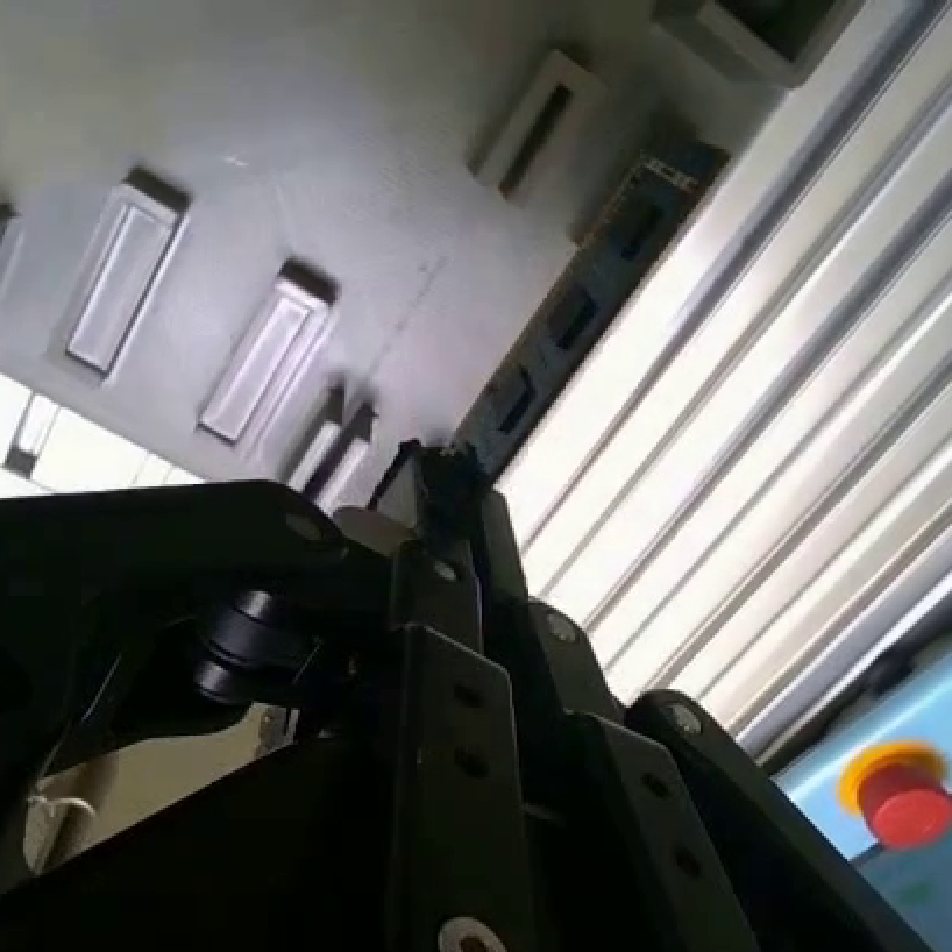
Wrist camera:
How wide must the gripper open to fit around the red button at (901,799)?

Approximately 2.8cm.

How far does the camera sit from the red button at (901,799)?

Approximately 30.9cm.

